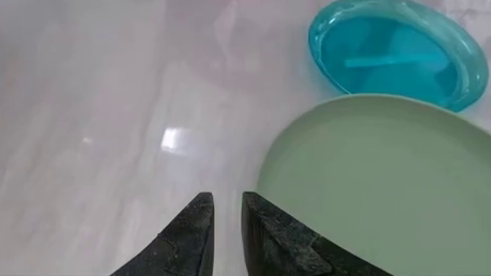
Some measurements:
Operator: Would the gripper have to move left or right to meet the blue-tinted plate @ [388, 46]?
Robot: Right.
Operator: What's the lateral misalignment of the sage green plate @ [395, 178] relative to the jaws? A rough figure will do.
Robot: Right by 14 centimeters.
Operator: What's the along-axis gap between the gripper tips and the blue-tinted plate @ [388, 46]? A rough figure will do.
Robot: 26 centimeters.
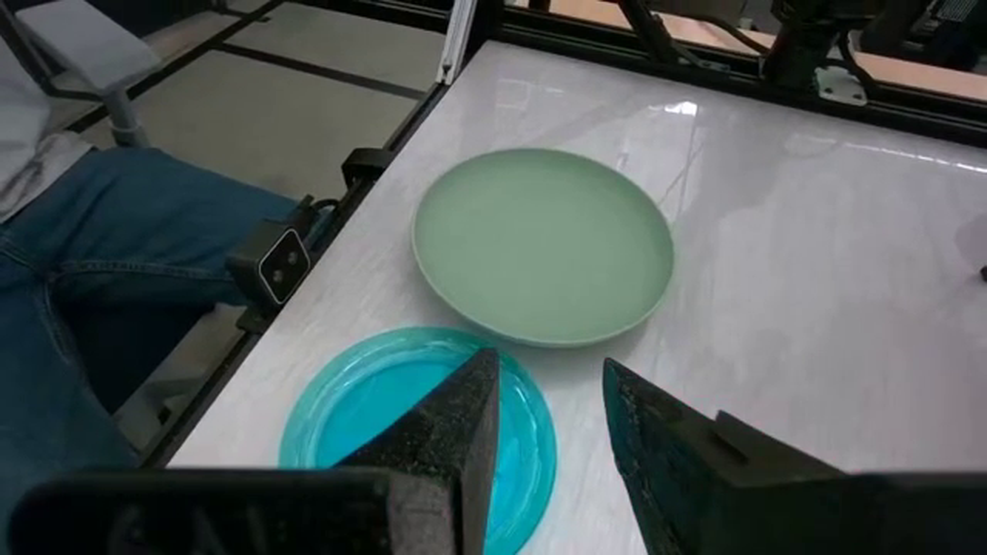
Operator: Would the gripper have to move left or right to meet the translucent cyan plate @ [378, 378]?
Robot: Left.
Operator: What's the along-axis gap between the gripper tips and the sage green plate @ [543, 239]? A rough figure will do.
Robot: 29 centimeters.
